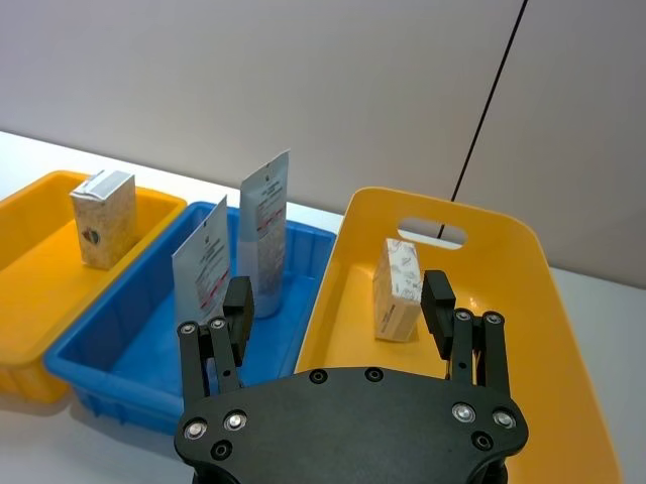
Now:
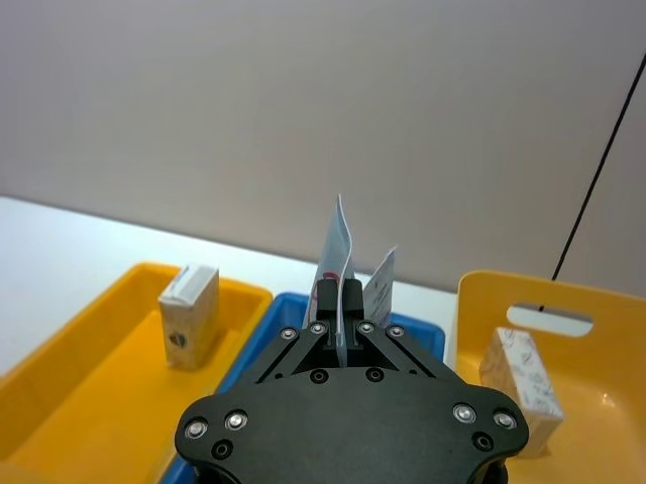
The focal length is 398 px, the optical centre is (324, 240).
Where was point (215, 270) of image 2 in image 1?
[131, 175]
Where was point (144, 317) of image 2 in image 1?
[61, 225]
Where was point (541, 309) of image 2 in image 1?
[438, 235]
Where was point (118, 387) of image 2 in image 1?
[33, 282]
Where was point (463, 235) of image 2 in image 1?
[372, 164]
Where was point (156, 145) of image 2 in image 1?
[77, 60]
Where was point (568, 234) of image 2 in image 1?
[460, 166]
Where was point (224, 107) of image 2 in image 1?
[146, 23]
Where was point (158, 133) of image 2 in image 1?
[79, 47]
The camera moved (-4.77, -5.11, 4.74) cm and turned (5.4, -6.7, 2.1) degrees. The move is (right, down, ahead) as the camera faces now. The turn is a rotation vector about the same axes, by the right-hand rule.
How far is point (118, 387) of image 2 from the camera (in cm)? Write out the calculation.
Match in image 1: (33, 282)
Lens distortion: small
With the camera's turn undone = (33, 282) rotated by (-5.4, 6.7, -2.1) degrees = (98, 325)
Disparity in y = 325 - 387 = -62 px
Pixels from centre = 325 - 240 = 85 px
Depth = (focal length * move down - pixels from centre * move ahead) / disparity = (398 * (-5.11) - 85 * 4.74) / (-62) = (-2033.78 - 402.9) / (-62) = -2436.68 / (-62) = 39.3 cm
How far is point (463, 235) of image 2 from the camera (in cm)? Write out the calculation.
Match in image 1: (372, 164)
Lens distortion: small
With the camera's turn undone = (372, 164) rotated by (-5.4, 6.7, -2.1) degrees = (417, 199)
Disparity in x = 417 - 463 = -46 px
Pixels from centre = 417 - 324 = 93 px
Depth = (focal length * move right - pixels from centre * move ahead) / disparity = (398 * (-4.77) - 93 * 4.74) / (-46) = (-1898.46 - 440.82) / (-46) = -2339.28 / (-46) = 50.9 cm
